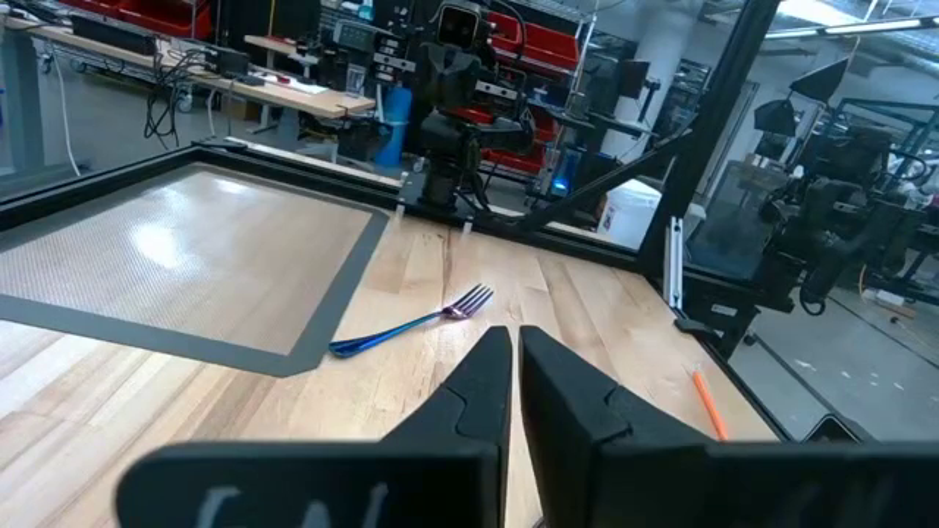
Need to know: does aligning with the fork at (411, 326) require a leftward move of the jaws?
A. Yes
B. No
A
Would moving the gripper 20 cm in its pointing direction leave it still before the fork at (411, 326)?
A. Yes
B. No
A
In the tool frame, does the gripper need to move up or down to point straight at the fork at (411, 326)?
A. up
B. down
B
